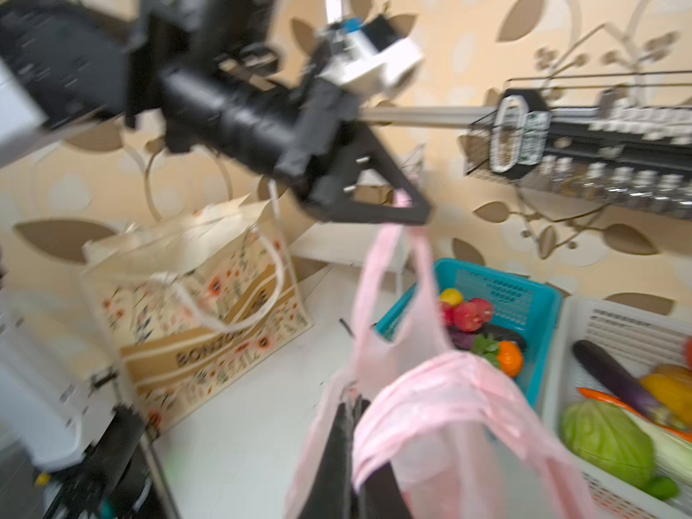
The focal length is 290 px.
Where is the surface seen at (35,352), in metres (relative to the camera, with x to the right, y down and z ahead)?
(-0.328, 0.091, 0.320)

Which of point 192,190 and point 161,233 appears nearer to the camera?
point 161,233

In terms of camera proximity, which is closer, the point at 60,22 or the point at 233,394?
the point at 60,22

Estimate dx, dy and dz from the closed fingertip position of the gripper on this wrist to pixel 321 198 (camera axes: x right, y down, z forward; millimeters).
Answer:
(-17, -87, 102)

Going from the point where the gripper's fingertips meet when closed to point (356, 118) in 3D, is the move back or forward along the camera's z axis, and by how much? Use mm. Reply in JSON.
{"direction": "forward", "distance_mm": 84}

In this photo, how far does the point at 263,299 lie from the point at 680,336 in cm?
76.3

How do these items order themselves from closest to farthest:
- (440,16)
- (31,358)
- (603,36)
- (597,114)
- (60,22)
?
(60,22)
(31,358)
(597,114)
(603,36)
(440,16)

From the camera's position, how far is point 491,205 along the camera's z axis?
67.7 cm

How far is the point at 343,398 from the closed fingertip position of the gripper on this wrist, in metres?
0.098

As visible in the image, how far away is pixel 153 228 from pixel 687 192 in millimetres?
837

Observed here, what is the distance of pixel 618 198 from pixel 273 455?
62.8 cm

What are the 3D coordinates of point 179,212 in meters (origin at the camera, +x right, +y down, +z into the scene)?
(-0.375, -0.101, 0.666)

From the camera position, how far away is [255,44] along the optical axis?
195 mm

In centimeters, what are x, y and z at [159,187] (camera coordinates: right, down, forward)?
(-39.6, -14.4, 62.7)

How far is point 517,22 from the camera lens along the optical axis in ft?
1.710

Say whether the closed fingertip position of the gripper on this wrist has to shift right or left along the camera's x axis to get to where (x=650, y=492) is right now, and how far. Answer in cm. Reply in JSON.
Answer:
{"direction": "right", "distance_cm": 38.2}

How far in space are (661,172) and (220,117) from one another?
0.504 meters

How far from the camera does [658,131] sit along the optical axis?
338mm

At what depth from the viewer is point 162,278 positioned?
1.342ft

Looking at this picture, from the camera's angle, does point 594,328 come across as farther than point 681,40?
Yes

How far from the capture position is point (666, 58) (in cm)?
41.2

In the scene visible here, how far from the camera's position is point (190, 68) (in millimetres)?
198

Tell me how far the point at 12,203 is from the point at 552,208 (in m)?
0.984

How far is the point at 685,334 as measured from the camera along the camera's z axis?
0.477 metres

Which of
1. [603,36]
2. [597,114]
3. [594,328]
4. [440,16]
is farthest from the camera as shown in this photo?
[440,16]

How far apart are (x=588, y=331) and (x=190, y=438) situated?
0.764 m

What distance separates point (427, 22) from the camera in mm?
633
